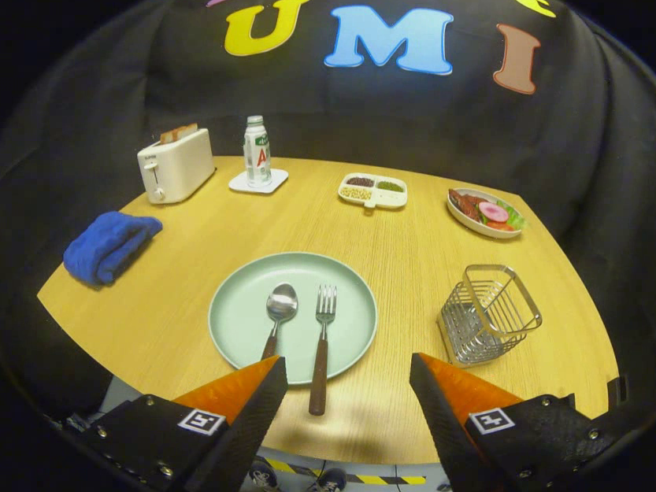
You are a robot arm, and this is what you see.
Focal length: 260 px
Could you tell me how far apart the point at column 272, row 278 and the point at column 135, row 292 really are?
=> 9.7 in.
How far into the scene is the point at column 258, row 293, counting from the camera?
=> 13.3 in.
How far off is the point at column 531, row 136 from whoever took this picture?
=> 21.0 in.
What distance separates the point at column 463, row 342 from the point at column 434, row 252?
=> 8.5 in.
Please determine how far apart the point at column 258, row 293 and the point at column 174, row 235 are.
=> 10.7 in.
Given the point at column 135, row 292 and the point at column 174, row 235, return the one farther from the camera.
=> The point at column 174, row 235.
